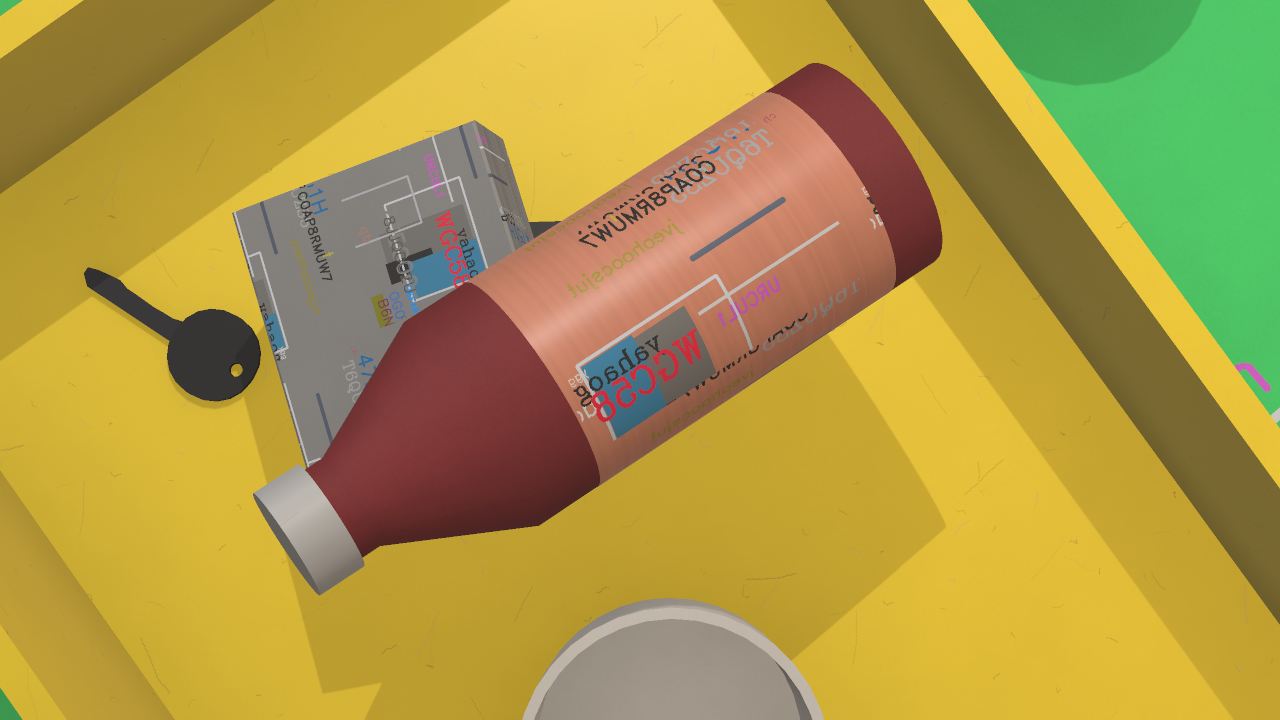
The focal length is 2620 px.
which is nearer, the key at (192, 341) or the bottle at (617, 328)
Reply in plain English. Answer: Closer: the bottle
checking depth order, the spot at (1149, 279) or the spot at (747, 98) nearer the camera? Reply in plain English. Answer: That would be the spot at (1149, 279).
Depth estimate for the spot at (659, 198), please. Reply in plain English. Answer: The spot at (659, 198) sits about 25.5 inches away.
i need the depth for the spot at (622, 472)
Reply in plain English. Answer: I'd say 30.6 inches.
